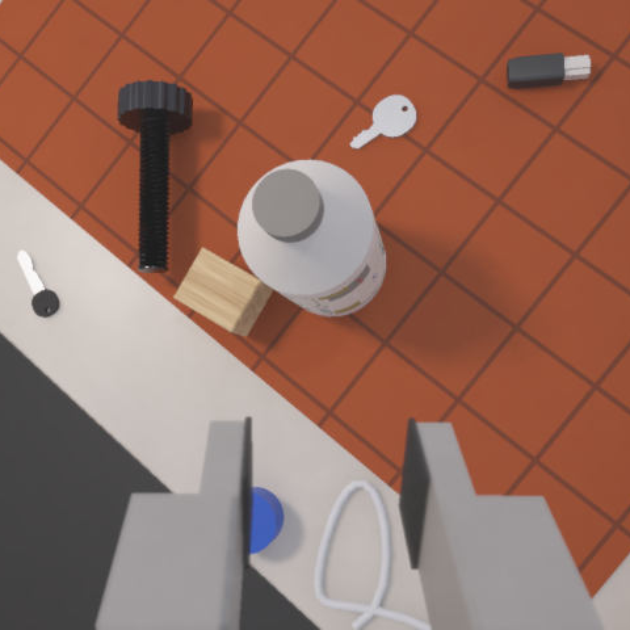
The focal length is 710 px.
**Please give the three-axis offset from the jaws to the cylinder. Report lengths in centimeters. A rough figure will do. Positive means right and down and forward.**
(-2, 21, 20)

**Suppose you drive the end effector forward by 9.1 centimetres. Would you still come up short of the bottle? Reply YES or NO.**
YES

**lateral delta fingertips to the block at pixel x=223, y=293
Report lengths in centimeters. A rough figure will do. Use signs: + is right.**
-5

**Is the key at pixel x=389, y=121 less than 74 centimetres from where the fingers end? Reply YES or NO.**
YES

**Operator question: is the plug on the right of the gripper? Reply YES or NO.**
YES

